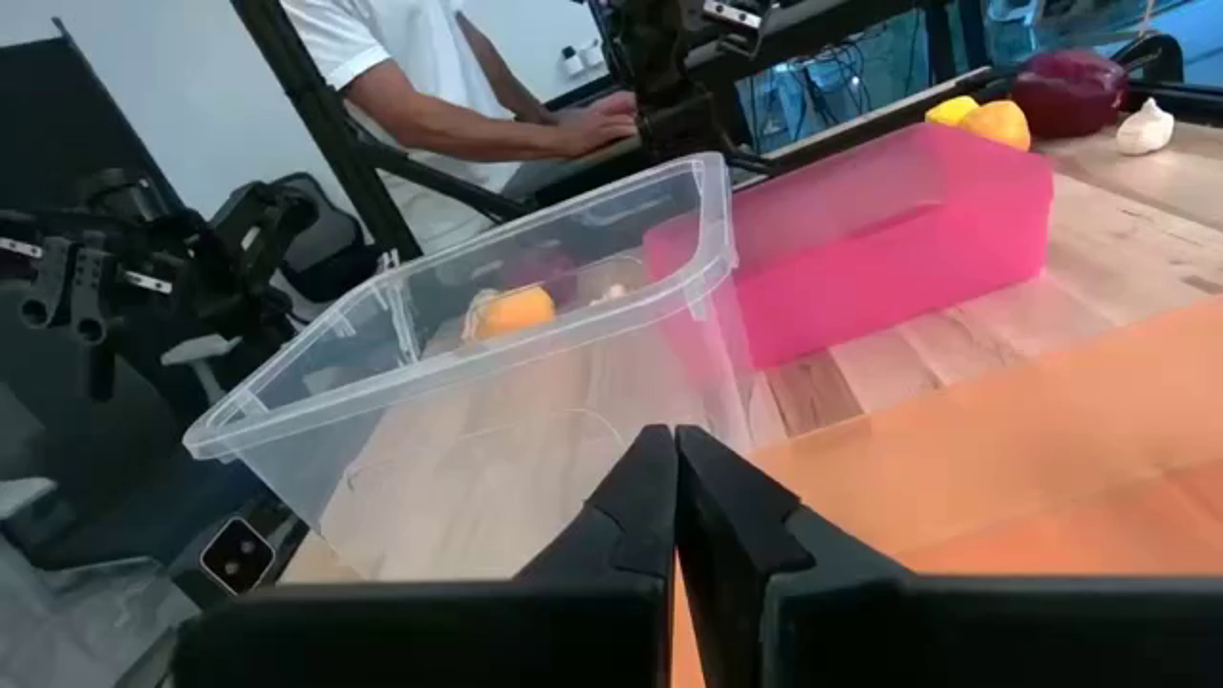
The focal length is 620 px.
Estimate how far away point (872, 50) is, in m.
3.29
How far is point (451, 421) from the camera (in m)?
0.25
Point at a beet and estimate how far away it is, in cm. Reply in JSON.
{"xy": [1067, 92], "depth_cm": 51.3}
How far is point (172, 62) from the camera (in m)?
2.70
